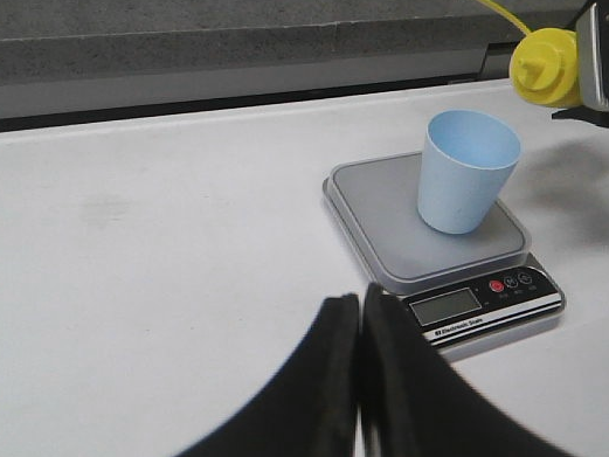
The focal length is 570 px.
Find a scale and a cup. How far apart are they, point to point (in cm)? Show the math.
Scale: pixel (477, 291), depth ≈ 45.7 cm
Cup: pixel (471, 150), depth ≈ 47.9 cm
Offset across the image ≈ 11.5 cm
Depth offset = 47.9 − 45.7 = 2.2 cm
Distance = √(offset across the image² + depth offset²) = √(11.5² + 2.2²) = 11.7 cm
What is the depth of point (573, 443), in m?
0.40
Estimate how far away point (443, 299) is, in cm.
44.8
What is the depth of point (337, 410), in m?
0.08
